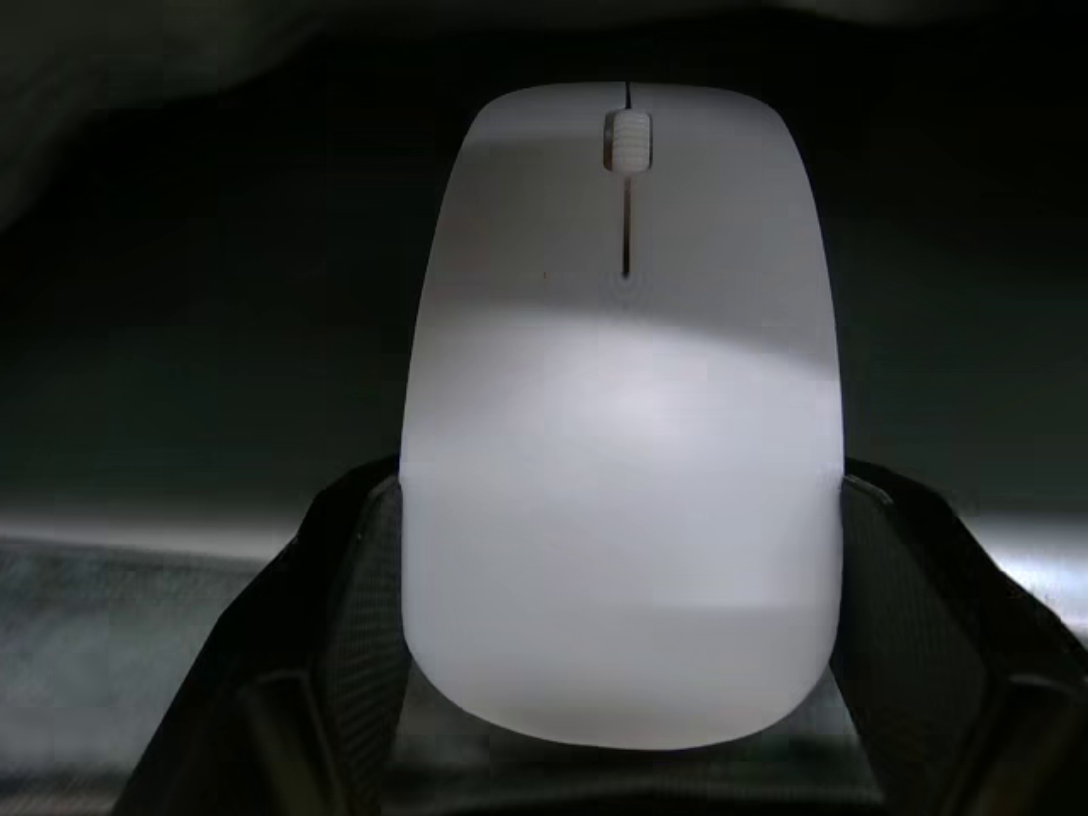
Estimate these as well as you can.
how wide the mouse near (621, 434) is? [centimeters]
Probably around 5.1 centimeters.
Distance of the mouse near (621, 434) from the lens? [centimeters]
Somewhere near 7.6 centimeters.
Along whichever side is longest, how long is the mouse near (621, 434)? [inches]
Best guess, 3.6 inches.
